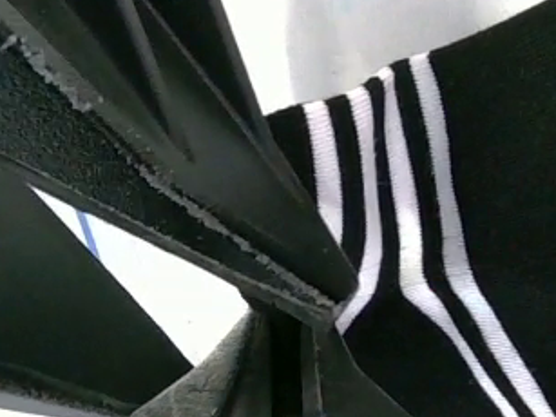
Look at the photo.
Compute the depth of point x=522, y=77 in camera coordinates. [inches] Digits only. 4.5
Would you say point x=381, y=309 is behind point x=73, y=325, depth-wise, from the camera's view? Yes
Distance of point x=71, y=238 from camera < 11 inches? Yes
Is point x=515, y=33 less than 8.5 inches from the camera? Yes
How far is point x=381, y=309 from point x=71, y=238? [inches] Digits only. 2.6
